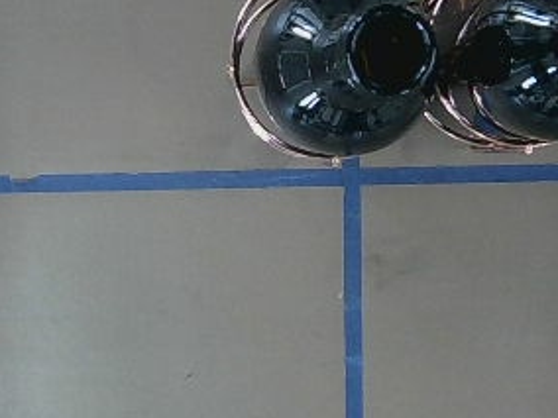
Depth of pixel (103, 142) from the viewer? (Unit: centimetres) 50.2 centimetres
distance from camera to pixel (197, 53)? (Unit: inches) 19.7 inches
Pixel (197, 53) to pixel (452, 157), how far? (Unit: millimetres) 154 millimetres
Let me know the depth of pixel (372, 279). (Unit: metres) 0.510 metres
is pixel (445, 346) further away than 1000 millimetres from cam No
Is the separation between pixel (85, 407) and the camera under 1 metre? Yes
